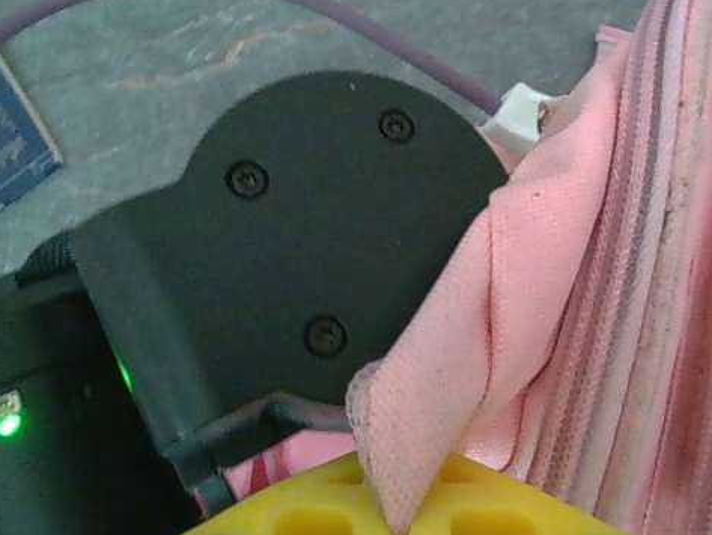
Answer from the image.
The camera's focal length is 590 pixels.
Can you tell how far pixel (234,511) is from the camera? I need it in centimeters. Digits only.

7.2

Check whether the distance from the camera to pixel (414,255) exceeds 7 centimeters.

Yes.

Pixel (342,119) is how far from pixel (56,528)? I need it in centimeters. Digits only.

10.7

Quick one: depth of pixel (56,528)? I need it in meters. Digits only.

0.133

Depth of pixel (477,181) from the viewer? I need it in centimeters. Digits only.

10.1

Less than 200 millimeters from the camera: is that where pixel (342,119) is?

Yes.

